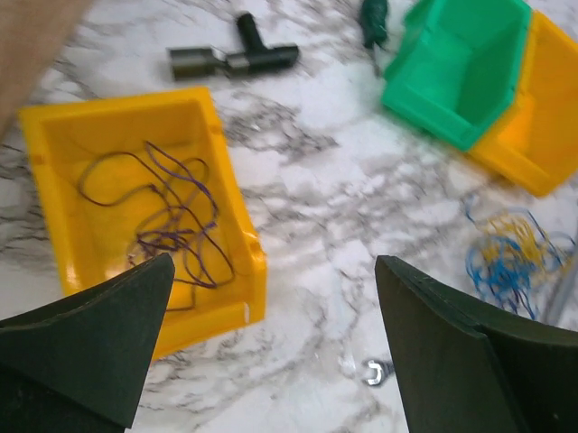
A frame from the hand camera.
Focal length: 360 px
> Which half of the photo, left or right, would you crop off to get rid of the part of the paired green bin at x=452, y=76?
right
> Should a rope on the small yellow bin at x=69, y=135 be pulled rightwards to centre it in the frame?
yes
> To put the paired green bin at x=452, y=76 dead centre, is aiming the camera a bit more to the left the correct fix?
no
